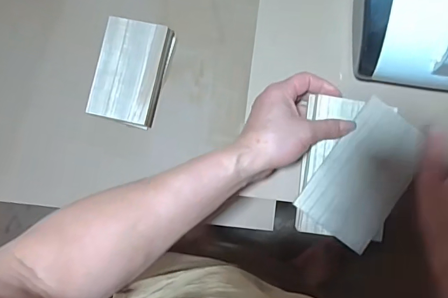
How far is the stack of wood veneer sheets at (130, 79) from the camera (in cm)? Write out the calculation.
Edge pixels: (144, 21), (118, 121)
Actual size ≈ 16.5 cm
Size in pixels = √((144 - 118)² + (121 - 21)²) = 103 px
Focal length ≈ 430 px
Depth = focal length × actual size / size in pixels = 430 × 16.5 / 103 = 68.9 cm
